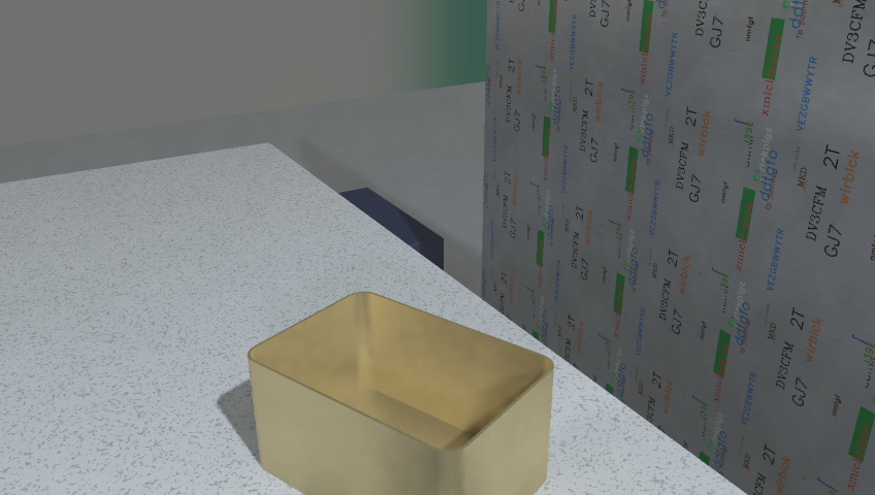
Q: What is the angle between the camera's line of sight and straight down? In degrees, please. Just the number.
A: 66
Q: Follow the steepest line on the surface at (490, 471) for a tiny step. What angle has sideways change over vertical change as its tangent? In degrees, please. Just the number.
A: 0
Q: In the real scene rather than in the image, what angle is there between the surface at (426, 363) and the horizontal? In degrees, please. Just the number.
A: 90
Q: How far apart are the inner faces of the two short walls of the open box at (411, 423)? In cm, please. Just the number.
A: 14.1
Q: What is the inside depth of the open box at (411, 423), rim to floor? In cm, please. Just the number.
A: 7.2
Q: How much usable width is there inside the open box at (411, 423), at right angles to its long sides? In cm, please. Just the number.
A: 9.5
